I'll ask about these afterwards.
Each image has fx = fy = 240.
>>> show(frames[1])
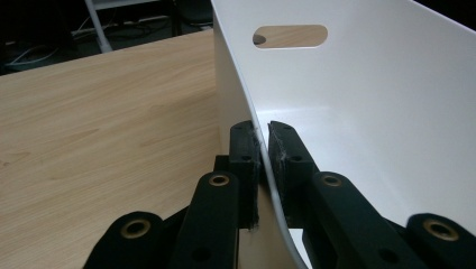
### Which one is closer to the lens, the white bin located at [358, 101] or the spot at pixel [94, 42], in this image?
the white bin located at [358, 101]

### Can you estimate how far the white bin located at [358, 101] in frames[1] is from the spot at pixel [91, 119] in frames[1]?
about 13.2 inches

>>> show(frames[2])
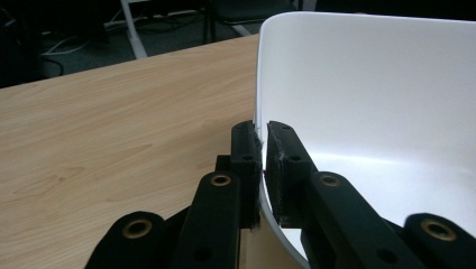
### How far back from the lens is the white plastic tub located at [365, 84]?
about 9.4 inches

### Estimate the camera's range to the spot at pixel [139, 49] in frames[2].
about 61.5 inches

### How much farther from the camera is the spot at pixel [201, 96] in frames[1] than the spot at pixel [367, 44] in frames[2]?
5.1 inches

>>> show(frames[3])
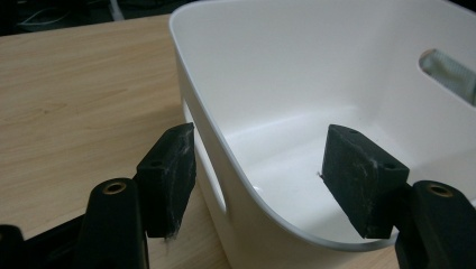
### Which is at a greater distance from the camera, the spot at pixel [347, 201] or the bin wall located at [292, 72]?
the bin wall located at [292, 72]

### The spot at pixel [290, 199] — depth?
about 9.3 inches

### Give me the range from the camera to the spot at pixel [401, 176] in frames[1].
about 9.6 inches

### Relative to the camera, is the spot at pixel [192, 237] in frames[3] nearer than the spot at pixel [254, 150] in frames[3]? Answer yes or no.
yes

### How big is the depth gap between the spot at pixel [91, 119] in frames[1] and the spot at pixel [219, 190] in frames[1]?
about 9.5 inches

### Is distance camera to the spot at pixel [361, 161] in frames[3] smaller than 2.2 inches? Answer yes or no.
no

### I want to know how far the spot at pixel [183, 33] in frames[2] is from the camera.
about 70.3 inches

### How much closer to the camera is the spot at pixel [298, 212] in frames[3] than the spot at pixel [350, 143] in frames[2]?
1.4 inches

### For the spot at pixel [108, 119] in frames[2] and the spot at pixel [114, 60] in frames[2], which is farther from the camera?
the spot at pixel [114, 60] in frames[2]

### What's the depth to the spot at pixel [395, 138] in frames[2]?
about 10.3 inches

